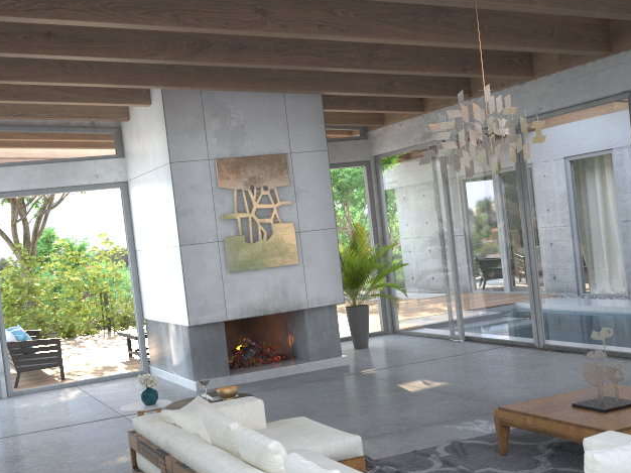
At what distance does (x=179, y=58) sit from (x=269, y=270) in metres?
3.16

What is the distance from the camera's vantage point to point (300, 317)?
441 inches

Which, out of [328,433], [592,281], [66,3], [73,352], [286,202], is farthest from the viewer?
[73,352]

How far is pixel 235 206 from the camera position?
10576mm

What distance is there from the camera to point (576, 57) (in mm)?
9703

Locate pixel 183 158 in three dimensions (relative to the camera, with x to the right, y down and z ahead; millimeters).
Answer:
(-1534, -904, 10364)

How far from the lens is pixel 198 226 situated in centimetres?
1040

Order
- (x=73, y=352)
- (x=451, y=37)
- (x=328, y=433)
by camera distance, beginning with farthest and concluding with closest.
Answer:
(x=73, y=352) > (x=451, y=37) > (x=328, y=433)

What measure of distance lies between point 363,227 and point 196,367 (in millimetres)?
3367

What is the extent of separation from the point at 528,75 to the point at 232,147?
346cm

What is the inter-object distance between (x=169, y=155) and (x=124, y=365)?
3.39 metres

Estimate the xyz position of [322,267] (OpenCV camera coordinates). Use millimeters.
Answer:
(76, 387, 11063)

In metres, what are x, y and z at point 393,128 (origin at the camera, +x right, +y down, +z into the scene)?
(1.12, -1.56, 13.12)

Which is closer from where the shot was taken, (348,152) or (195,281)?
(195,281)

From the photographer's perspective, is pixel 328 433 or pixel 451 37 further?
pixel 451 37

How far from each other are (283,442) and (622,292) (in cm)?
506

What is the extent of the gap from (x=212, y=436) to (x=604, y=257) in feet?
19.5

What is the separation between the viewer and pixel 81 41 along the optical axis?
8127mm

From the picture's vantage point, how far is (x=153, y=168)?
10930mm

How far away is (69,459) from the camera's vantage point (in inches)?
294

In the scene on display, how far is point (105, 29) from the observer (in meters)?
8.23

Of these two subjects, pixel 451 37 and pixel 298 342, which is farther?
pixel 298 342

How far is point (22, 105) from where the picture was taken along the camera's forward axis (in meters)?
11.1
